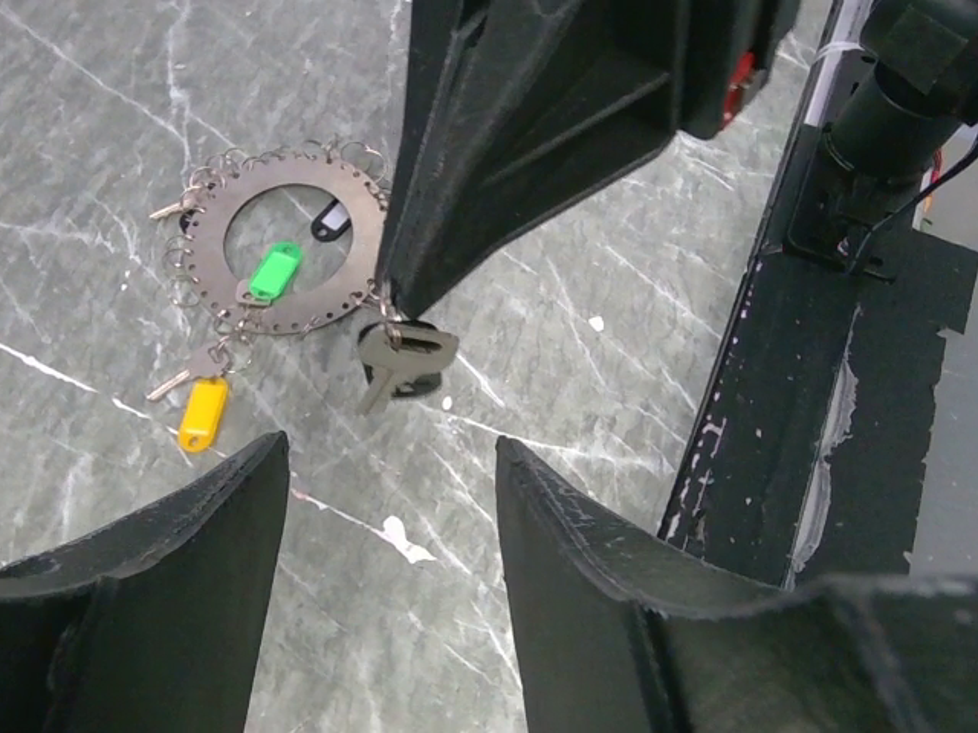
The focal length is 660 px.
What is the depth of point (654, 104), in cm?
15.2
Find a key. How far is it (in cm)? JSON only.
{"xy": [425, 351], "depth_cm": 17.0}
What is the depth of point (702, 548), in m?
0.345
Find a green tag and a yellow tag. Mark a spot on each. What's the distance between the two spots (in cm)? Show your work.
Green tag: at (281, 260), depth ≈ 42.9 cm
Yellow tag: at (210, 393), depth ≈ 39.1 cm
Gap across the image ≈ 9.2 cm
Depth gap = 42.9 - 39.1 = 3.8 cm
Total distance = √(gap across the image² + depth gap²) = √(9.2² + 3.8²) = 10.0 cm
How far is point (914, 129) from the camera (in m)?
0.386
